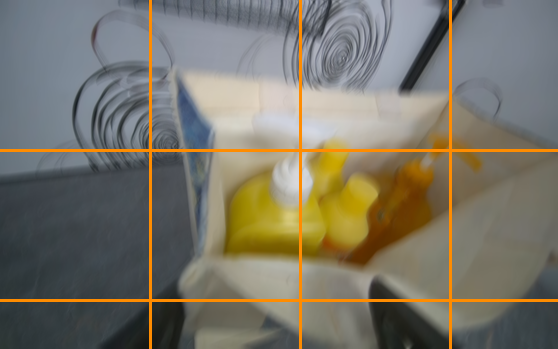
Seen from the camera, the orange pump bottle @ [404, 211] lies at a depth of 25cm.
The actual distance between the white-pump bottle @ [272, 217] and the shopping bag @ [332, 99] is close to 15cm.
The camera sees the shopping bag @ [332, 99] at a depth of 23cm.
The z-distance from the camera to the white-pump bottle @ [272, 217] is 16cm.
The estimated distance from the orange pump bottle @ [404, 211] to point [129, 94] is 54cm.
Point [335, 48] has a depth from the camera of 51cm.
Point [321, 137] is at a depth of 13cm.
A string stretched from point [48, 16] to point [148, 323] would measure 48cm.
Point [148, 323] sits 7cm from the camera.
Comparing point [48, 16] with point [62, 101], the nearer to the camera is point [48, 16].
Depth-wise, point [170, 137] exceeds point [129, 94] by 9cm.
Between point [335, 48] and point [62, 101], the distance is 61cm.
